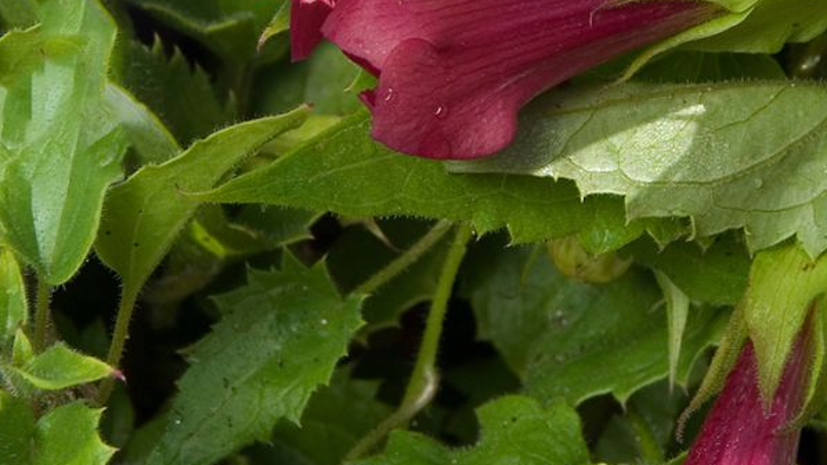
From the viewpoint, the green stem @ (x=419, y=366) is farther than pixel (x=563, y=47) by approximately 2.4 in.
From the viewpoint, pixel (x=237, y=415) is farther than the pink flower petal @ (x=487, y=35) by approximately 1.9 in.
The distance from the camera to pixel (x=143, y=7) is 16.0 in.
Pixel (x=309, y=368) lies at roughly 14.8 in from the camera.
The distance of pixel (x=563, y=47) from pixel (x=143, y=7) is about 4.0 in.
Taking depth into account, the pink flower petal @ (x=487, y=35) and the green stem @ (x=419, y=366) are 3.4 in apart.
